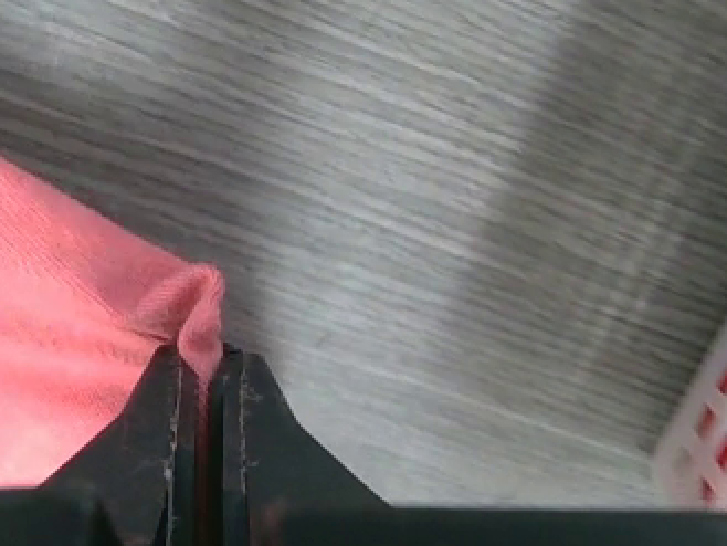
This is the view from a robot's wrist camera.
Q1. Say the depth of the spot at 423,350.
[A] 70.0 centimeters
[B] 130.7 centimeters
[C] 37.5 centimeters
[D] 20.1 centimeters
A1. [D] 20.1 centimeters

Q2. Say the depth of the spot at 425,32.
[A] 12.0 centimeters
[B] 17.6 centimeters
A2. [B] 17.6 centimeters

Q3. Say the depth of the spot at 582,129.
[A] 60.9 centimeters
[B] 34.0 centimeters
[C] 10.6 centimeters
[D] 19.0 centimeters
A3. [D] 19.0 centimeters

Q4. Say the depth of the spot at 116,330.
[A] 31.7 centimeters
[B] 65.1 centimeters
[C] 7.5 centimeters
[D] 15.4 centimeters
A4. [D] 15.4 centimeters

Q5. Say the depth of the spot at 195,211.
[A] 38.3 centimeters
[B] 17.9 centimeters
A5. [B] 17.9 centimeters

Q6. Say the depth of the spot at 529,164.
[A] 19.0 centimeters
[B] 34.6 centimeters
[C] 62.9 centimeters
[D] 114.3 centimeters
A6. [A] 19.0 centimeters

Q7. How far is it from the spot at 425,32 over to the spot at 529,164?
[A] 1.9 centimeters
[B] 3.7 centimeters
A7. [B] 3.7 centimeters

